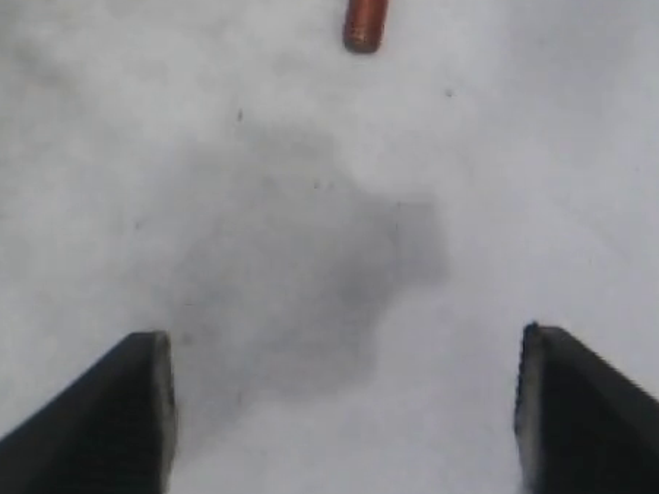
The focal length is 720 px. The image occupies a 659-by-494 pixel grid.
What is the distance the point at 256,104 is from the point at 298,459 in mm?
79

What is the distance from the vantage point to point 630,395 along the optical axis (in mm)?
94

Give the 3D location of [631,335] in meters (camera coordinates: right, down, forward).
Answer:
(0.078, 0.023, 0.190)

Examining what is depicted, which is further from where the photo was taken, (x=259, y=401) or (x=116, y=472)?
(x=259, y=401)

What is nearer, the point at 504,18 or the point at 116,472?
the point at 116,472

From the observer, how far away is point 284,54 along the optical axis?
0.162 metres

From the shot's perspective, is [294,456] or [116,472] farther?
[294,456]

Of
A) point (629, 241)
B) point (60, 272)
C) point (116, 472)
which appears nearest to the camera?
point (116, 472)

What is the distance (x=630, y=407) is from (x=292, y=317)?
86 millimetres

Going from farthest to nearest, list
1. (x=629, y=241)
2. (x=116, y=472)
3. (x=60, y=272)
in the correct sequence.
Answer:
(x=629, y=241) > (x=60, y=272) > (x=116, y=472)

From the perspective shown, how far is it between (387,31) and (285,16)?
0.025 meters

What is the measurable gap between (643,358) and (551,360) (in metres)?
0.102

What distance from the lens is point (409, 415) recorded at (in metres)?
0.172

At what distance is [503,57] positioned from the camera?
0.584 ft

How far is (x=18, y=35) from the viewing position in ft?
0.478

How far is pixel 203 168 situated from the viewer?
0.516ft

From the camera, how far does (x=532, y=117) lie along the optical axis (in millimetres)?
181

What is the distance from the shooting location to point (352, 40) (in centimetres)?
16.4

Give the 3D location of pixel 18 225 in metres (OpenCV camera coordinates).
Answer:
(-0.062, -0.004, 0.147)

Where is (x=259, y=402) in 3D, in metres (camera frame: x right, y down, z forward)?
(-0.015, 0.034, 0.162)

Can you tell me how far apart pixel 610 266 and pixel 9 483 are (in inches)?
6.06

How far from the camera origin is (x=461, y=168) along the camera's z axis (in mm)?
175
